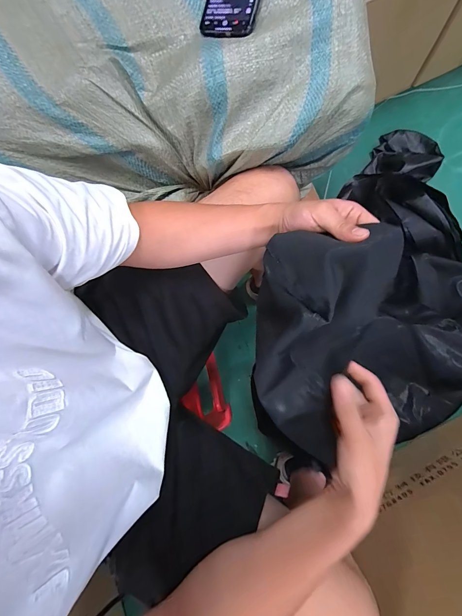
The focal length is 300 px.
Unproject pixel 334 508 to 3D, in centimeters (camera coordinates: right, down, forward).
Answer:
(11.2, 20.3, 32.4)

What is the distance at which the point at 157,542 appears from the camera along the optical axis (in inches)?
18.68

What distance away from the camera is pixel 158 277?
46.1 centimetres

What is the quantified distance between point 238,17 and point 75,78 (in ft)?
0.755

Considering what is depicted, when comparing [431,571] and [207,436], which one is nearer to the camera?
[431,571]

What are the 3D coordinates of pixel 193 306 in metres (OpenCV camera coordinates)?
(-0.054, -0.010, 0.497)

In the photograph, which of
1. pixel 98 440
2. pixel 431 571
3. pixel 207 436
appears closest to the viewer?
pixel 98 440

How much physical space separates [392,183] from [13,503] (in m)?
0.991

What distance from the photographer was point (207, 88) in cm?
36.9

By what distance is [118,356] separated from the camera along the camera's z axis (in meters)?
0.441

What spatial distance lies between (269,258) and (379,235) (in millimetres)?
122

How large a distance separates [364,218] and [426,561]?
0.518 m

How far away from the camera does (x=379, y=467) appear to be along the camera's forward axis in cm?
31.3

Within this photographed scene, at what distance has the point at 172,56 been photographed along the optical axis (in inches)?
15.43

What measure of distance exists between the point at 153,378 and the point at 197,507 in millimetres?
219

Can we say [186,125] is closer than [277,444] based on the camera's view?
Yes

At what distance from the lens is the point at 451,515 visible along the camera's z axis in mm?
512

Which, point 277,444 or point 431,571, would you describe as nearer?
point 431,571

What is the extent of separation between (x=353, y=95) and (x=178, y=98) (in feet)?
0.779

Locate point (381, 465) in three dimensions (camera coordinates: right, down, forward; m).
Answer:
(0.160, 0.160, 0.316)

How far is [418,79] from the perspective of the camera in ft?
2.983

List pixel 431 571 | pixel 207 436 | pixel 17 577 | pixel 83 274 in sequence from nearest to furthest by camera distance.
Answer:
pixel 17 577 < pixel 83 274 < pixel 431 571 < pixel 207 436

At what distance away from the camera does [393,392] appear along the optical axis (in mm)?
637
